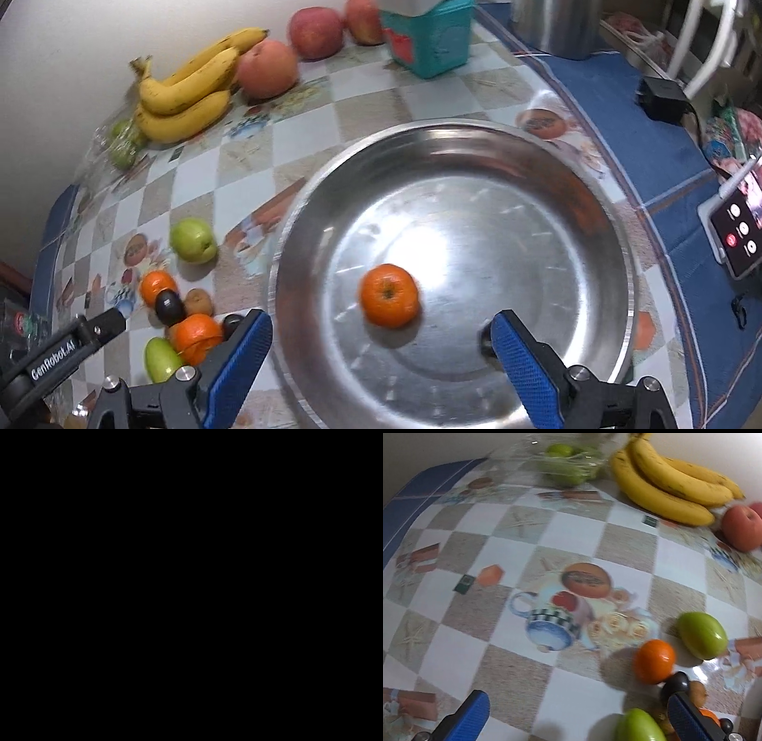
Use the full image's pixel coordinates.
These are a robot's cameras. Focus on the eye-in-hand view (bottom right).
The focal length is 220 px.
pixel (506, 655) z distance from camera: 183 millimetres
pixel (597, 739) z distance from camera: 143 millimetres
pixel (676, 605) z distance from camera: 207 millimetres
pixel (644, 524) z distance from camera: 269 millimetres
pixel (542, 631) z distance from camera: 195 millimetres
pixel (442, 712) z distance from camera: 151 millimetres
